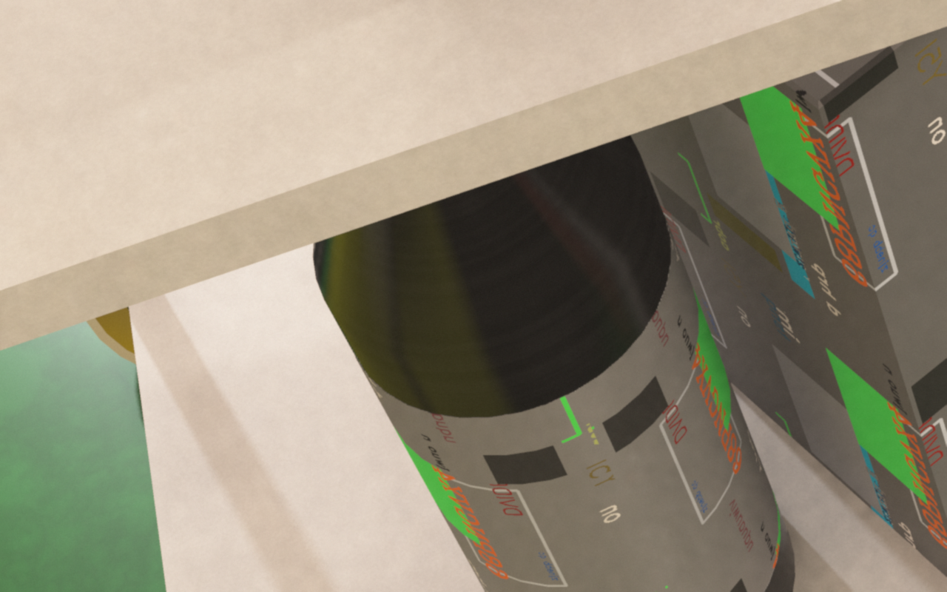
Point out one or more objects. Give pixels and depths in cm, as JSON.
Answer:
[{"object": "bottle", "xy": [561, 384], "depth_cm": 52.0}]

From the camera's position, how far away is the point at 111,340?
970 millimetres

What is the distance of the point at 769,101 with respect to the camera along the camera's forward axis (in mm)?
501

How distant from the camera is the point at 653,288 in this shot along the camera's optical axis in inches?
20.70

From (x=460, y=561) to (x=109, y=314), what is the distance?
36.7cm

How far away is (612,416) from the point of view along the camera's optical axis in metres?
0.532

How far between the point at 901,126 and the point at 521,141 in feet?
0.276

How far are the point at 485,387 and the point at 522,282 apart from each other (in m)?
0.023

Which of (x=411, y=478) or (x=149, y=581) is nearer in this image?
(x=411, y=478)

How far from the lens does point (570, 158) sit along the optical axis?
0.508 m

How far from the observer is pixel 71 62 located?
474 millimetres

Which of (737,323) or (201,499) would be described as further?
(201,499)

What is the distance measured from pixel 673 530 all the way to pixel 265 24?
5.84 inches

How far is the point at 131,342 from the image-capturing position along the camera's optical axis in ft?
3.202

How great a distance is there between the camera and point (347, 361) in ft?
2.254

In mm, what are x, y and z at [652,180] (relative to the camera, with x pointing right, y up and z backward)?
(36, 23, -595)

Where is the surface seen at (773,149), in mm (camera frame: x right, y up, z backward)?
(52, 26, -516)
